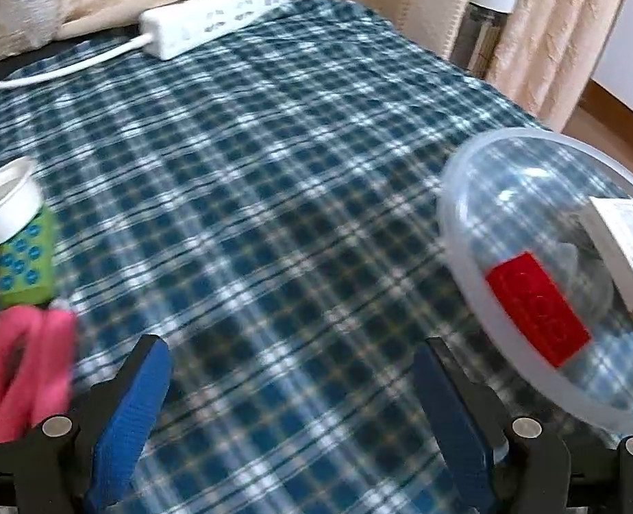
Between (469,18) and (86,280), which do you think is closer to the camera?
(86,280)

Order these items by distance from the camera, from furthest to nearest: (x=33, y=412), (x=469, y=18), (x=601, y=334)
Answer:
(x=469, y=18) > (x=601, y=334) > (x=33, y=412)

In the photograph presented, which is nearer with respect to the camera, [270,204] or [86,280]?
[86,280]

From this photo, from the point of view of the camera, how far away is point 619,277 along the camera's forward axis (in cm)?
22.3

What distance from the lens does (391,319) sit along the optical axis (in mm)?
207

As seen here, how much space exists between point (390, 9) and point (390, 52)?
19.0cm

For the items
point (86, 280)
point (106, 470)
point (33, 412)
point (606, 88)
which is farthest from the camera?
point (606, 88)

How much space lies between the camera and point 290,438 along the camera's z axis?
0.544ft

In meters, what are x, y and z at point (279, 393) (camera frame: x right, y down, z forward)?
(-0.015, 0.060, 0.178)

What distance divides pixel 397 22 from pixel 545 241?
417 millimetres

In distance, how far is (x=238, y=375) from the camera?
7.08 inches

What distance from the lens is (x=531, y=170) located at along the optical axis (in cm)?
29.7

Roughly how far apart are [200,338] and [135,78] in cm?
24.7

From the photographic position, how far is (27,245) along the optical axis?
18.5cm

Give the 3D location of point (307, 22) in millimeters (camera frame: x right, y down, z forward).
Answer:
(-6, -255, 410)

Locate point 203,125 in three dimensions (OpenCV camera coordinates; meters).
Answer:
(-0.079, -0.092, 0.278)

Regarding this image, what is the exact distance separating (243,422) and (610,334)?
221mm

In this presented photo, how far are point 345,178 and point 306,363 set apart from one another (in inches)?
4.85

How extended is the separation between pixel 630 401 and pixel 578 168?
20.4 cm

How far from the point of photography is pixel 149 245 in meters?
0.214

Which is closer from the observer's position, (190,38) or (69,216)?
(69,216)

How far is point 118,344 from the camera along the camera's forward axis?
0.178 meters

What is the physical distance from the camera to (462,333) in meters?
0.206
